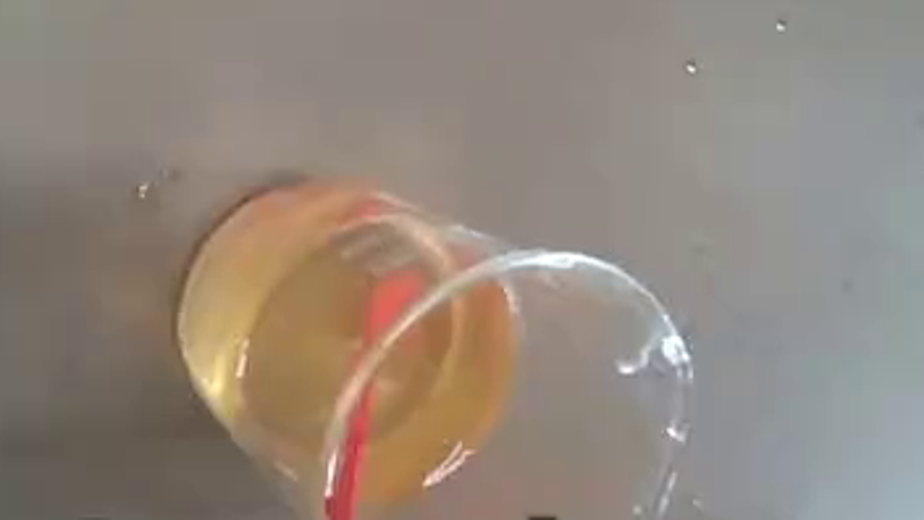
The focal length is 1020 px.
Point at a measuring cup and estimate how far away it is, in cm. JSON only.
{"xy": [434, 403], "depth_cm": 25.3}
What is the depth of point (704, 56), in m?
0.299
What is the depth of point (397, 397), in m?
0.254
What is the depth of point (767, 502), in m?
0.359
